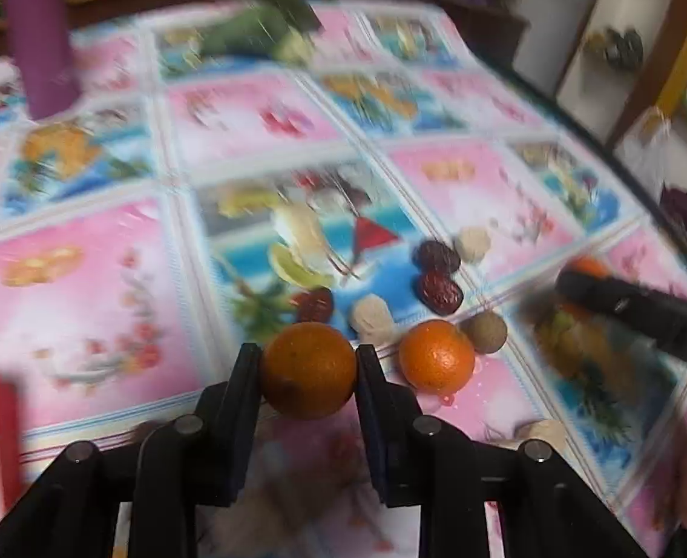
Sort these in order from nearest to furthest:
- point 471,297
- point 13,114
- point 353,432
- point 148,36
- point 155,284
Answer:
point 353,432 → point 155,284 → point 471,297 → point 13,114 → point 148,36

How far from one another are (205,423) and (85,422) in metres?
0.095

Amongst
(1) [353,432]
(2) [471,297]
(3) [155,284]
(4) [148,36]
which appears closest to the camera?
(1) [353,432]

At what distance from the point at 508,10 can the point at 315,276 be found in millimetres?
1689

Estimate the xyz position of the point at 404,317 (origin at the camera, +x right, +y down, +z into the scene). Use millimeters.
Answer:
(31, 20, 190)

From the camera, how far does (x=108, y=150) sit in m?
0.223

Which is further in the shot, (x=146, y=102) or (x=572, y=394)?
(x=146, y=102)

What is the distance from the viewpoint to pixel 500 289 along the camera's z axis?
214 millimetres

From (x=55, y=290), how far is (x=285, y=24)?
32.6 cm

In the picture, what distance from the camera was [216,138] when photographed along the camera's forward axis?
0.248m

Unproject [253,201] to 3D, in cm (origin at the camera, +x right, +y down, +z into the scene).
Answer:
(-5.4, -4.7, 21.7)

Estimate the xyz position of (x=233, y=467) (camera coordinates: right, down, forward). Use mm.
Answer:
(-23, 42, 72)

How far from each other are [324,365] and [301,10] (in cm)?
37.5

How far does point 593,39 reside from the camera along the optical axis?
0.840 meters

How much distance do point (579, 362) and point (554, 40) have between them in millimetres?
1594

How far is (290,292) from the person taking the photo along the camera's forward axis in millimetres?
185

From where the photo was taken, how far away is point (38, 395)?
12.3 centimetres

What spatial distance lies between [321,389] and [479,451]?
0.162 ft

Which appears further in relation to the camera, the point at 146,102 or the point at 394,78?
the point at 394,78

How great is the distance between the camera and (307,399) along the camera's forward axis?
0.107 m

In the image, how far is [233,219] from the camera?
205 mm

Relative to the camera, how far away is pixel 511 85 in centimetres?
45.7

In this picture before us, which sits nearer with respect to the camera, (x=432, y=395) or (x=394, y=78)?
(x=432, y=395)
